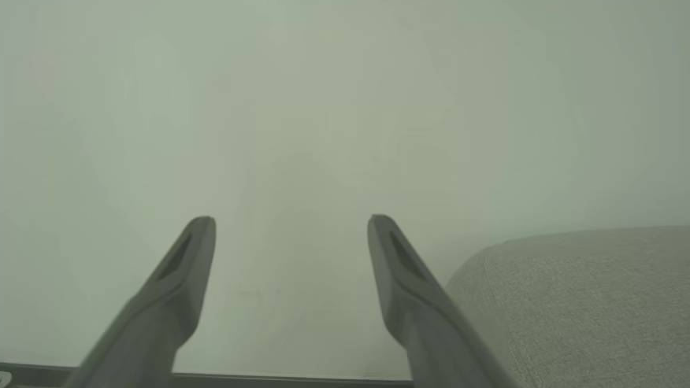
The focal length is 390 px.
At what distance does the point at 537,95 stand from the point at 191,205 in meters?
0.401

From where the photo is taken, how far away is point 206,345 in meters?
0.561

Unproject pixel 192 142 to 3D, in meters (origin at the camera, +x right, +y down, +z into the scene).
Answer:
(-0.177, -0.061, 0.437)

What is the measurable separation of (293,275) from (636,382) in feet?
1.192

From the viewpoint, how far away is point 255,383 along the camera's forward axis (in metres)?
0.584

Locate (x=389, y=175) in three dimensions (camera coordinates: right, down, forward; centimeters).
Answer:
(4.8, -2.0, 43.9)

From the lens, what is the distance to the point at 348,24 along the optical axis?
1.255 feet

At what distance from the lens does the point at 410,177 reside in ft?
1.438

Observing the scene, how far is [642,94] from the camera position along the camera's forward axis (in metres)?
0.393

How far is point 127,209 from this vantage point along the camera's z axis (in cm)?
47.6

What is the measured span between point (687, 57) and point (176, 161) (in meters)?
0.526

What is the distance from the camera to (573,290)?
11.93 inches

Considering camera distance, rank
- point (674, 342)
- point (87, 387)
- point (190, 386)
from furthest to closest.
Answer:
point (190, 386)
point (674, 342)
point (87, 387)

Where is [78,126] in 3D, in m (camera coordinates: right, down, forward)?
(-0.320, -0.083, 0.436)

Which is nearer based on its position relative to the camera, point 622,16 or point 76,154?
point 622,16

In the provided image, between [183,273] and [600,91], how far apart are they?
1.420ft

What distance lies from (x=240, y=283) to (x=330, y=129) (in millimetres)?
247

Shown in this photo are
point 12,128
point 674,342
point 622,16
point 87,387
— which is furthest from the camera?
point 12,128

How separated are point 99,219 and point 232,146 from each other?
223mm

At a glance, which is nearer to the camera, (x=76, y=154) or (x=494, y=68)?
(x=494, y=68)

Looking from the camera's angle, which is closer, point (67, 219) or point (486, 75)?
point (486, 75)

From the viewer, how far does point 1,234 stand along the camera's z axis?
503mm

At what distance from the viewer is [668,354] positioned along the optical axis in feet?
0.772
